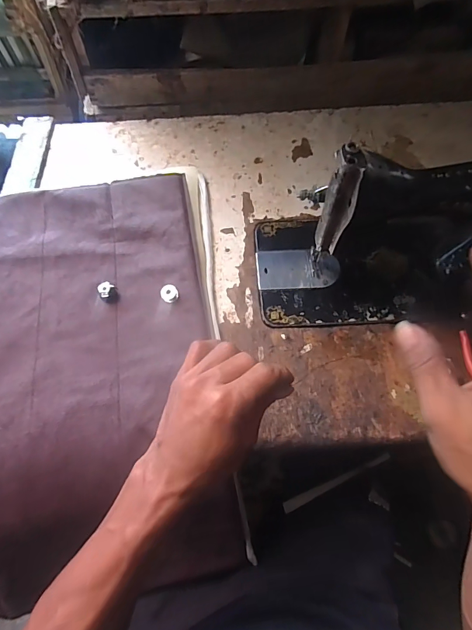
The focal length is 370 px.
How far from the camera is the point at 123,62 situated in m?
0.75

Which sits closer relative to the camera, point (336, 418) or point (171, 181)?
point (336, 418)

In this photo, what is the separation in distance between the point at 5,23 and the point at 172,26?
76.0 centimetres

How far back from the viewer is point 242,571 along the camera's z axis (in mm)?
504

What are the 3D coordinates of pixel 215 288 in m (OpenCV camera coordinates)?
(-0.028, -0.036, 0.517)

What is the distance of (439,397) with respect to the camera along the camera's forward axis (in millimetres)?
243

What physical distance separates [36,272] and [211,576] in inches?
18.92

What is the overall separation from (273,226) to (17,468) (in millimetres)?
449

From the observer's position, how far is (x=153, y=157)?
24.92 inches

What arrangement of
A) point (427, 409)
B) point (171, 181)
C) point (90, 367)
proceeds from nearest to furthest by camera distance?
point (427, 409) → point (90, 367) → point (171, 181)

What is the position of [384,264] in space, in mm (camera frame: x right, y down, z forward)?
(212, -72, 529)

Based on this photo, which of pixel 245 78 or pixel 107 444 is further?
pixel 245 78

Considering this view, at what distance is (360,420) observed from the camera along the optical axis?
43.8 cm

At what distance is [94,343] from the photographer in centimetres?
47.3

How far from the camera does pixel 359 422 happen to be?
43.7 cm

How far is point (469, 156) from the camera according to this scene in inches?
24.25

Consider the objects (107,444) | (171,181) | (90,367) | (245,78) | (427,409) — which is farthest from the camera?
(245,78)

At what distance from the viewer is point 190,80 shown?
2.275ft

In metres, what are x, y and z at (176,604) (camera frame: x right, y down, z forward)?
(-0.077, 0.376, 0.483)

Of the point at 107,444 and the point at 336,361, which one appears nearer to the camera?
the point at 107,444

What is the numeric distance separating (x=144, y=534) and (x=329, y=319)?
33.1cm

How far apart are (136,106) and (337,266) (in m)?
0.52

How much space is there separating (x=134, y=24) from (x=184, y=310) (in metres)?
0.58
